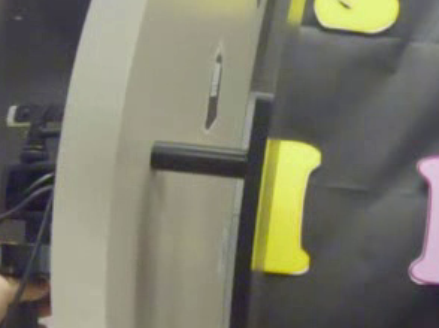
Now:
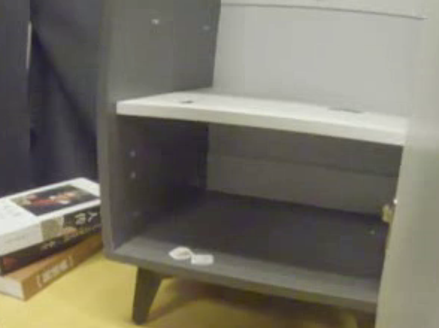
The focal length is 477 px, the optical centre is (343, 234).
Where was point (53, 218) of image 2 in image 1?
out of view
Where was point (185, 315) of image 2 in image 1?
out of view
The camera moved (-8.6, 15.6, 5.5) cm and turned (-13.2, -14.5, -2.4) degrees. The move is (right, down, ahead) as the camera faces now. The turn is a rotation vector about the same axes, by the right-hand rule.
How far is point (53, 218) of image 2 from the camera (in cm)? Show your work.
In image 1: out of view, so can't triangulate
Depth by eye ≈ 65.1 cm
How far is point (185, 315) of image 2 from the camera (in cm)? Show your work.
In image 1: out of view, so can't triangulate
Depth by eye ≈ 66.2 cm
